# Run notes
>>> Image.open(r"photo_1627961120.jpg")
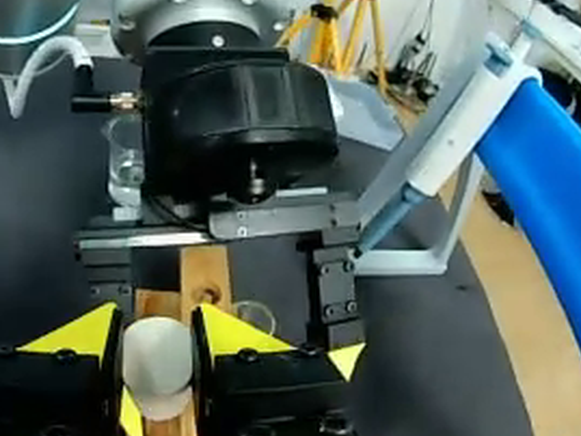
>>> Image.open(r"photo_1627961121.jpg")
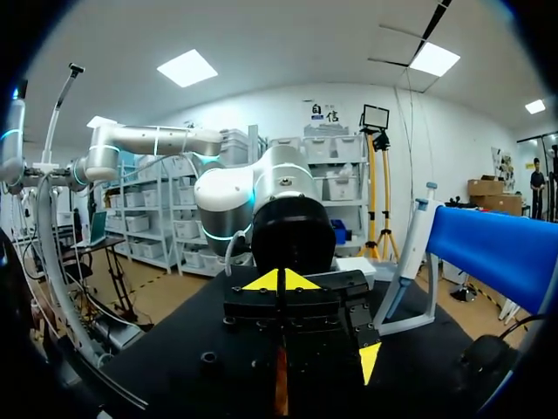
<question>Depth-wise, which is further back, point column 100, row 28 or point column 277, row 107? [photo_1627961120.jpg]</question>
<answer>point column 100, row 28</answer>
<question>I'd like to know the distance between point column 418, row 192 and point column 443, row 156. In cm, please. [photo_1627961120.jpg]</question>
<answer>3.7 centimetres</answer>
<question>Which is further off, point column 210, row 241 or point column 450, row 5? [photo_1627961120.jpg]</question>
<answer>point column 450, row 5</answer>
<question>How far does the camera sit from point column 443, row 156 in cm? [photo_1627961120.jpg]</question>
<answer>31.6 centimetres</answer>
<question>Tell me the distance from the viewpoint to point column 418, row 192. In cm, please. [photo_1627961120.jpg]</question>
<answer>34.0 centimetres</answer>
